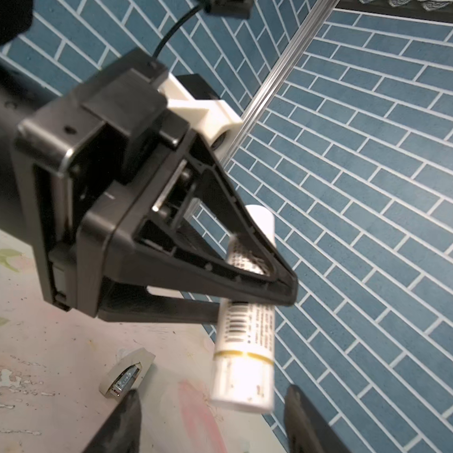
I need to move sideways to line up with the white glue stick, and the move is 1.4 cm right.
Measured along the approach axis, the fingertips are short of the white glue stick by 1.0 cm.
